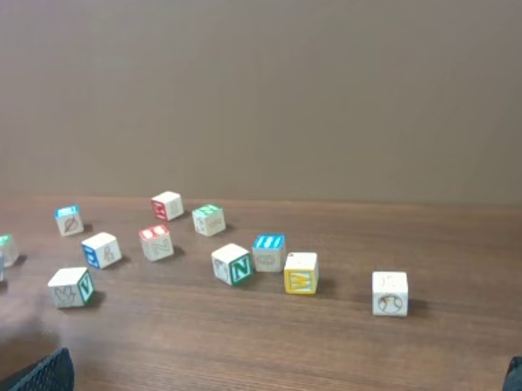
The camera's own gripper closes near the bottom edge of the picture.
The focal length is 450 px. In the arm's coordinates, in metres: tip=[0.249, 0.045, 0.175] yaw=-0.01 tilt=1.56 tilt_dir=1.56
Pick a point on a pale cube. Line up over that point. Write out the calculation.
Pale cube: at (389, 281)
Where the gripper would land: below the picture
Error right in the picture ≈ 0.076 m
Error up in the picture ≈ 0.265 m
Picture right, in the arm's axes = (cos(yaw), sin(yaw)) = (cos(-0.01), sin(-0.01)) = (1.000, -0.010)
Picture up, in the arm's axes = (-sin(yaw), cos(yaw)) = (0.010, 1.000)
Move = error right × picture right + error up × picture up = 0.076 × (1.000, -0.010) + 0.265 × (0.010, 1.000) = (0.079, 0.264) m
Goal = tip + move = (0.249, 0.045) + (0.079, 0.264) = (0.328, 0.309) m
Distance to move = √(0.079² + 0.264²) = 0.276 m
Lined up before the move (within 0.02 m)? 0.276 ≥ 0.02, so no
